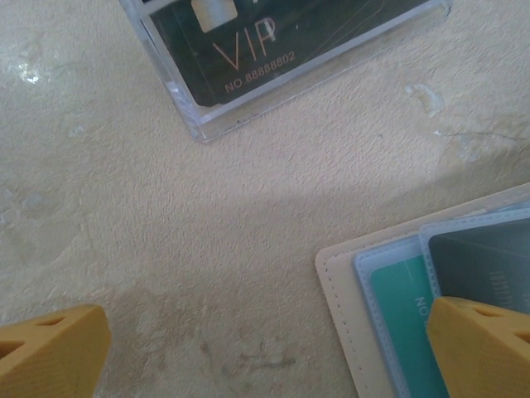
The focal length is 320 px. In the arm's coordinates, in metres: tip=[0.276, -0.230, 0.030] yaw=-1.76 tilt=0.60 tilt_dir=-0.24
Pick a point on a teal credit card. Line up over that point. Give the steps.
Teal credit card: pixel (403, 320)
Where the gripper would land: (262, 305)
Gap right in the picture ≈ 0.045 m
Gap up in the picture ≈ -0.004 m
Picture right, in the arm's axes = (cos(yaw), sin(yaw)) = (cos(-1.76), sin(-1.76)) = (-0.188, -0.982)
Picture up, in the arm's axes = (-sin(yaw), cos(yaw)) = (0.982, -0.188)
Move = gap right × picture right + gap up × picture up = 0.045 × (-0.188, -0.982) + (-0.004) × (0.982, -0.188) = (-0.012, -0.043) m
Goal = tip + move = (0.276, -0.230) + (-0.012, -0.043) = (0.264, -0.273) m
Length of the move = √((-0.012)² + (-0.043)²) = 0.045 m
Already lined up (within 0.02 m)? 0.045 ≥ 0.02, so no
